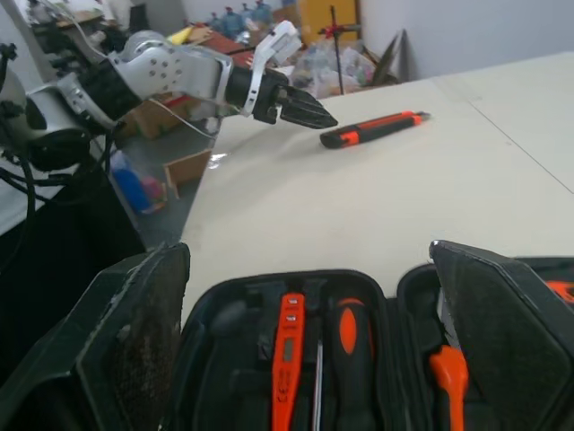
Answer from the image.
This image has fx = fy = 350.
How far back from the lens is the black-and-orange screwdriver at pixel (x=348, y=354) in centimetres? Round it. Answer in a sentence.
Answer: The depth of the black-and-orange screwdriver at pixel (x=348, y=354) is 22 centimetres.
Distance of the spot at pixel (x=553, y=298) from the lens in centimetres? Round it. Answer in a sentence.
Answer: Measured from the camera, the spot at pixel (x=553, y=298) is 6 centimetres away.
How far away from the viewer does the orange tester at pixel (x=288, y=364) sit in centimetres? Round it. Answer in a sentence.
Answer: In camera coordinates, the orange tester at pixel (x=288, y=364) has a depth of 22 centimetres.
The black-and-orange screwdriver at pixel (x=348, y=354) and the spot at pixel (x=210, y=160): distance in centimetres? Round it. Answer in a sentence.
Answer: The black-and-orange screwdriver at pixel (x=348, y=354) and the spot at pixel (x=210, y=160) sit about 40 centimetres from each other.
